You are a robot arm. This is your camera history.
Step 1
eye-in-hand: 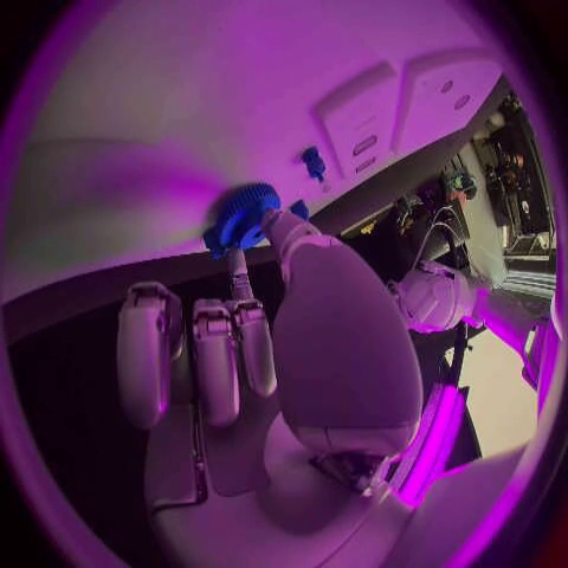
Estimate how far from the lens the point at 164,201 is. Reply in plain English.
The point at 164,201 appears at a camera distance of 0.080 meters.
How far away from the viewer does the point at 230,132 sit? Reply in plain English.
The distance from the camera to the point at 230,132 is 0.065 meters.
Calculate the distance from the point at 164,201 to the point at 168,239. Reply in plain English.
Going straight from the point at 164,201 to the point at 168,239 covers 0.045 meters.
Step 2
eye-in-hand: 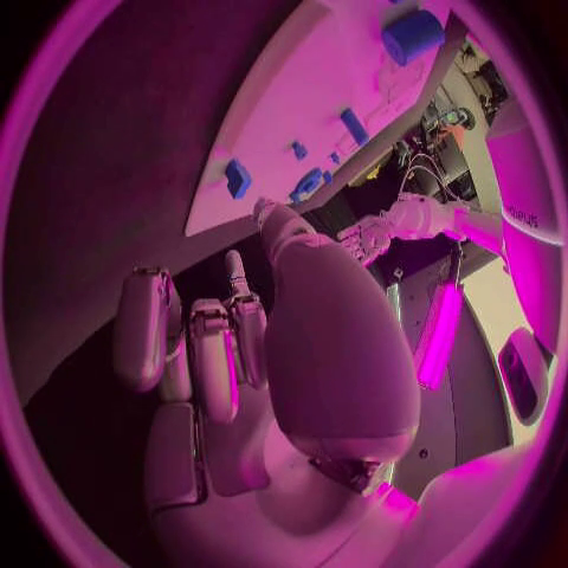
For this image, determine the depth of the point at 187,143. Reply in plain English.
The depth at the point at 187,143 is 0.090 meters.
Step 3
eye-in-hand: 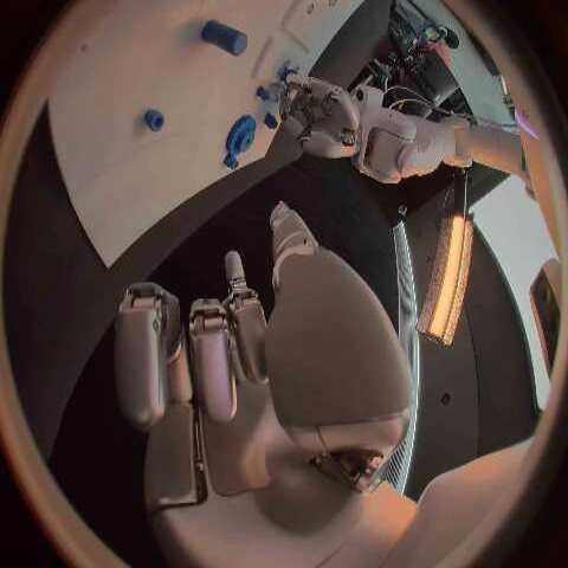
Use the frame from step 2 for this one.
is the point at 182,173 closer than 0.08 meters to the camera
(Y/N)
N.
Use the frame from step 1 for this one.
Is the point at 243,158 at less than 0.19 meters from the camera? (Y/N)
Y.
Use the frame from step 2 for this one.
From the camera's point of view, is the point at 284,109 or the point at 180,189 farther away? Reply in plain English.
Of the two, the point at 180,189 and the point at 284,109, the farther is the point at 180,189.
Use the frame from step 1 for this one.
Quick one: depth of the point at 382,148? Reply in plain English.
From the lens, the point at 382,148 is about 0.117 meters away.
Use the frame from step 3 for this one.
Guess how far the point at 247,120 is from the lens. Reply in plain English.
The point at 247,120 appears at a camera distance of 0.195 meters.
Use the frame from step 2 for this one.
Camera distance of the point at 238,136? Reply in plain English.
The distance from the camera to the point at 238,136 is 0.098 meters.
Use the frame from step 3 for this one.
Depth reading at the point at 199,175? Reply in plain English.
Measured from the camera, the point at 199,175 is 0.210 meters away.
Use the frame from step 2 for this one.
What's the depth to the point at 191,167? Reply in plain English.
The range from the camera to the point at 191,167 is 0.111 meters.
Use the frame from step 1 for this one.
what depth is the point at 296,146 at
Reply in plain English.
The camera is separated from the point at 296,146 by 0.094 meters.
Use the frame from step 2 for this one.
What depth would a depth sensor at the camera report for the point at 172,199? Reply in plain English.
In camera coordinates, the point at 172,199 has a depth of 0.123 meters.
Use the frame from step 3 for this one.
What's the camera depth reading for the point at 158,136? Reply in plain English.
From the look of it, the point at 158,136 is 0.095 meters from the camera.
